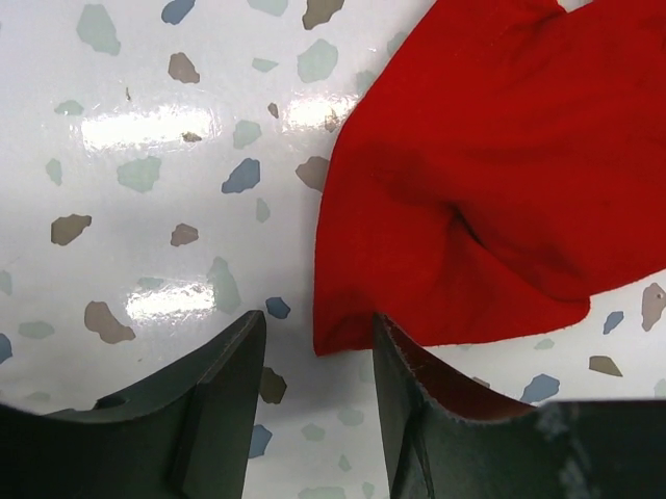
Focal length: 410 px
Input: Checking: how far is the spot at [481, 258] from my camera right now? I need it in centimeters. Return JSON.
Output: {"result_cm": 14.3}
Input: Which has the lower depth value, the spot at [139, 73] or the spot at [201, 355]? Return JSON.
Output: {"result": "spot at [201, 355]"}
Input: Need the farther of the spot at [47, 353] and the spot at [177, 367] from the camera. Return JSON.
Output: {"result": "spot at [47, 353]"}
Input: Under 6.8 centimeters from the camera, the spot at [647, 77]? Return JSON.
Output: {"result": false}
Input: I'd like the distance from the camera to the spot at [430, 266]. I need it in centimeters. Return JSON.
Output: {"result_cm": 14.7}
